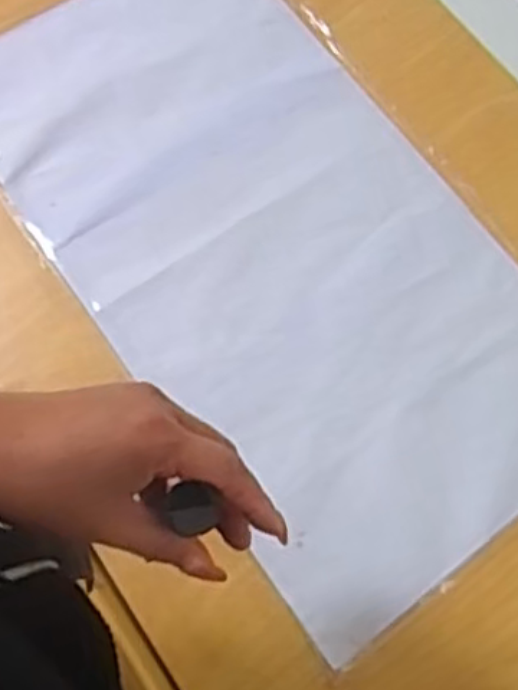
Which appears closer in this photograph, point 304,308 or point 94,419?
point 94,419

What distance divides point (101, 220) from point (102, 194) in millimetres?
23

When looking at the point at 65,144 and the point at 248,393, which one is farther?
the point at 65,144

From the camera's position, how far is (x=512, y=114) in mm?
721

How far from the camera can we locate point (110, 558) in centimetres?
61.7

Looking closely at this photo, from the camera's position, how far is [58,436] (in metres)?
0.376

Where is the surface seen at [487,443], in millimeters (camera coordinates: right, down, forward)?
(169, 73, 628)

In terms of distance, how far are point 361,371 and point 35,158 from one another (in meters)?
0.331

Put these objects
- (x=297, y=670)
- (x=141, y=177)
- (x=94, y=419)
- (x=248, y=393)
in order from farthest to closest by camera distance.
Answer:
(x=141, y=177) → (x=248, y=393) → (x=297, y=670) → (x=94, y=419)

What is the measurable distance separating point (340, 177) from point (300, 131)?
5.8 cm

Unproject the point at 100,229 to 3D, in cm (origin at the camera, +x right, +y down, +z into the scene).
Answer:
(-12.9, -9.6, 71.6)

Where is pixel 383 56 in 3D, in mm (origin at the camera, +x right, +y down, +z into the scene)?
(111, -260, 746)

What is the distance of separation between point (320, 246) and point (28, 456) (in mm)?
371

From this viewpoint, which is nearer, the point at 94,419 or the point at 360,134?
the point at 94,419

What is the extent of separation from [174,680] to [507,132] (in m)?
0.502

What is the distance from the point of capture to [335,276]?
2.233 ft

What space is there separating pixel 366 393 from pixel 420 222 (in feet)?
0.502

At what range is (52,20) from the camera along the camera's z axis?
77.4cm

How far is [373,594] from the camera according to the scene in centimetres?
60.5

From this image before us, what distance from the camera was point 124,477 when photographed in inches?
14.88

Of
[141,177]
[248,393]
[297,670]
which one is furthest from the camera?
[141,177]

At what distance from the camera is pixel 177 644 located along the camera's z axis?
61.1cm

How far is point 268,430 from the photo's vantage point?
2.134 feet
